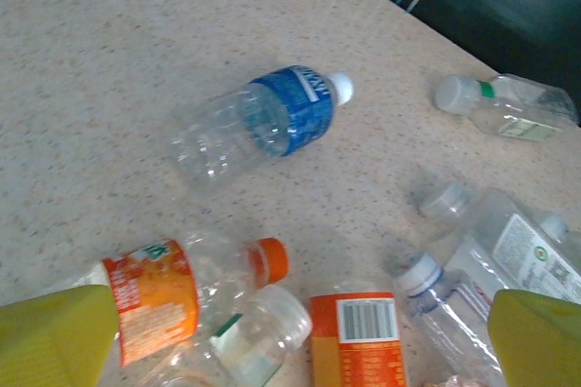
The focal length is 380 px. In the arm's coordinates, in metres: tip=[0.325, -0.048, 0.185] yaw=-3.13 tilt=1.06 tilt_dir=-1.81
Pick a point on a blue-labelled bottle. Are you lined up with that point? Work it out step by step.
Blue-labelled bottle: at (267, 118)
Where the gripper would land if lowered vertically: (195, 352)
Offset right in the image ~ 0.022 m
Offset up in the image ~ 0.144 m
Image right, in the arm's axes = (cos(yaw), sin(yaw)) = (cos(-3.13), sin(-3.13)) = (-1.000, -0.012)
Image up, in the arm's axes = (-sin(yaw), cos(yaw)) = (0.012, -1.000)
Move = offset right * image right + offset up * image up = 0.022 * (-1.000, -0.012) + 0.144 * (0.012, -1.000) = (-0.020, -0.144) m
New position = tip + move = (0.325, -0.048) + (-0.020, -0.144) = (0.305, -0.192) m
Distance to move = sqrt((-0.020)**2 + (-0.144)**2) = 0.145 m
Lined up (within 0.02 m)? 0.145 >= 0.02, so no
